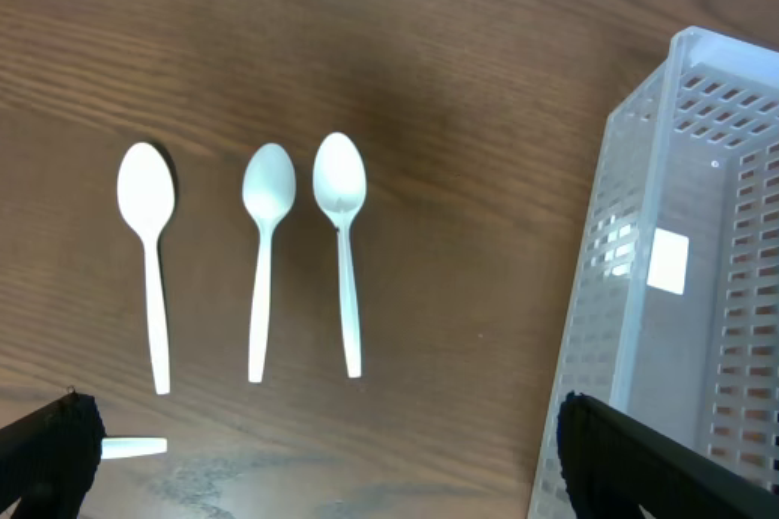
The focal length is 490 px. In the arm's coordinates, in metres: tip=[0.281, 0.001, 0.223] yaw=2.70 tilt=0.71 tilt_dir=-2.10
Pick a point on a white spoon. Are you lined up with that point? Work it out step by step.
White spoon: at (268, 178)
Spot straight below the gripper: (293, 388)
Gap right in the picture ≈ -0.021 m
Gap up in the picture ≈ 0.144 m
Picture right, in the arm's axes = (cos(yaw), sin(yaw)) = (cos(2.70), sin(2.70)) = (-0.904, 0.427)
Picture up, in the arm's axes = (-sin(yaw), cos(yaw)) = (-0.427, -0.904)
Move = gap right × picture right + gap up × picture up = -0.021 × (-0.904, 0.427) + 0.144 × (-0.427, -0.904) = (-0.043, -0.139) m
New position = tip + move = (0.281, 0.001) + (-0.043, -0.139) = (0.238, -0.138) m
Length of the move = √((-0.043)² + (-0.139)²) = 0.145 m
Lined up (within 0.02 m)? 0.145 ≥ 0.02, so no
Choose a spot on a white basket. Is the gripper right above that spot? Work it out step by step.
White basket: at (683, 340)
Spot straight below the gripper: (293, 388)
Gap right in the picture ≈ 0.276 m
Gap up in the picture ≈ 0.034 m
Picture right, in the arm's axes = (cos(yaw), sin(yaw)) = (cos(2.70), sin(2.70)) = (-0.904, 0.427)
Picture up, in the arm's axes = (-sin(yaw), cos(yaw)) = (-0.427, -0.904)
Move = gap right × picture right + gap up × picture up = 0.276 × (-0.904, 0.427) + 0.034 × (-0.427, -0.904) = (-0.264, 0.087) m
New position = tip + move = (0.281, 0.001) + (-0.264, 0.087) = (0.017, 0.088) m
Length of the move = √((-0.264)² + 0.087²) = 0.278 m
Lined up (within 0.02 m)? 0.278 ≥ 0.02, so no
